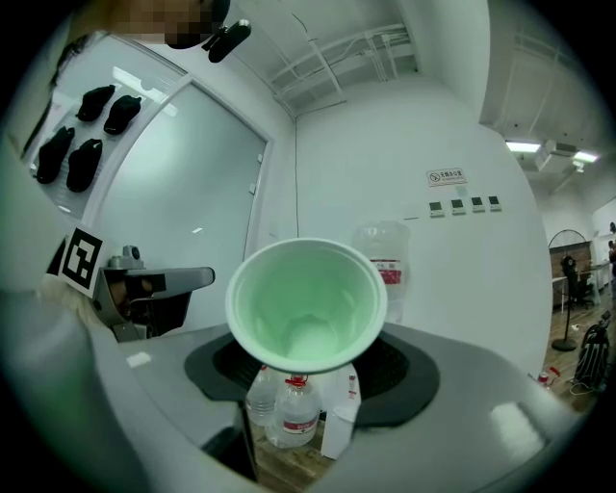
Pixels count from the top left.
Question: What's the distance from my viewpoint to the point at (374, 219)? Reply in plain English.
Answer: Seen from the camera, the point at (374, 219) lies at a depth of 866 millimetres.

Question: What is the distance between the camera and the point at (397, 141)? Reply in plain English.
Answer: The estimated depth of the point at (397, 141) from the camera is 878 millimetres.

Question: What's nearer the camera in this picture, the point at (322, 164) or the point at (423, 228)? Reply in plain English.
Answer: Measured from the camera, the closer of the point at (322, 164) and the point at (423, 228) is the point at (423, 228).

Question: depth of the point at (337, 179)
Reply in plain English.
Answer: The point at (337, 179) lies at roughly 1070 millimetres from the camera.

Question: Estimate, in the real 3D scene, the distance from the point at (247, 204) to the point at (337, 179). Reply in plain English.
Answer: Straight-line distance, the point at (247, 204) to the point at (337, 179): 724 millimetres.

